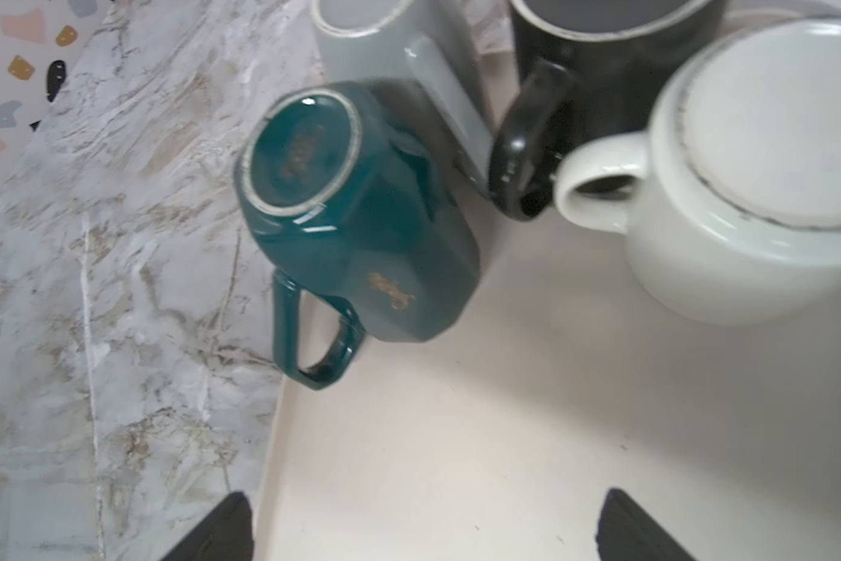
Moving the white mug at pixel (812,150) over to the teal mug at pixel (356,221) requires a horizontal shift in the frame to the left.
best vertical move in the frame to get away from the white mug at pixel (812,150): down
